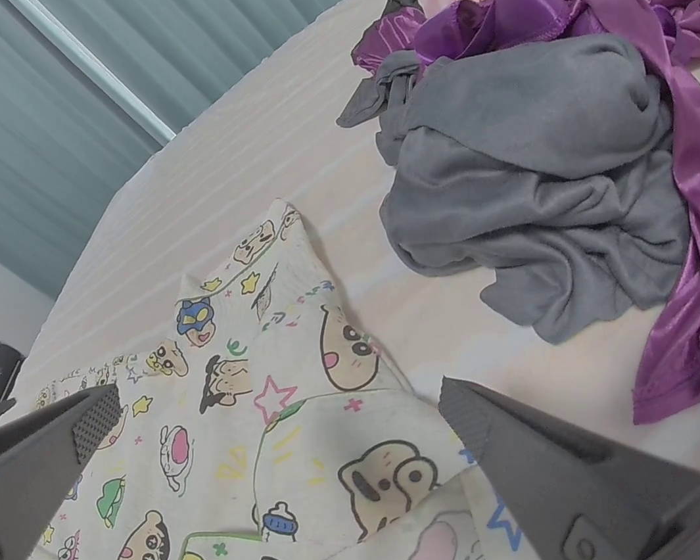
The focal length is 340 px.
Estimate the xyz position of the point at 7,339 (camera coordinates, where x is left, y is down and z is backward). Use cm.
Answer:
(201.3, 47.3, -141.1)

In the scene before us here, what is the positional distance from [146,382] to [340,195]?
0.24m

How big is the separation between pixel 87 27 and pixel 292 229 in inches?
59.17

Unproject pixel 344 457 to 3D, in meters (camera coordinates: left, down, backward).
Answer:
(0.000, 0.071, -0.132)

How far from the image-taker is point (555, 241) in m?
0.13

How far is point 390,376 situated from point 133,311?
1.208 feet

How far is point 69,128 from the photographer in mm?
1123

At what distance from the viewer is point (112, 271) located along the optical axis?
1.769 feet

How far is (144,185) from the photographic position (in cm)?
83.1

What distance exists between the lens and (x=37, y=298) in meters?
1.70

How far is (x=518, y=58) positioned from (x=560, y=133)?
0.141 feet

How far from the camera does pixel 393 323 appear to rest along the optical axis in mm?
190

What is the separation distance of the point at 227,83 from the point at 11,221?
1535mm

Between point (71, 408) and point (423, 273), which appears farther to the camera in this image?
point (423, 273)

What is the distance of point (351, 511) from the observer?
0.12 meters

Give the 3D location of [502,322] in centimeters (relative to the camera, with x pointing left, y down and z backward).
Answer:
(-7.3, 2.1, -16.2)

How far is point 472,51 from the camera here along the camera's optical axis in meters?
0.17

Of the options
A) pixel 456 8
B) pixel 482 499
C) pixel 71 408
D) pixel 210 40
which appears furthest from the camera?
pixel 210 40

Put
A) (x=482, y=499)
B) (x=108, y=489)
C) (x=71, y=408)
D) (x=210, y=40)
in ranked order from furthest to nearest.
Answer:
(x=210, y=40)
(x=108, y=489)
(x=482, y=499)
(x=71, y=408)

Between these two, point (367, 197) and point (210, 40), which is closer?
point (367, 197)

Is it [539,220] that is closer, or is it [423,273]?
[539,220]

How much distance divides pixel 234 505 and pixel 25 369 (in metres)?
0.80

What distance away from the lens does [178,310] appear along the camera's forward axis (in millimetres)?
279
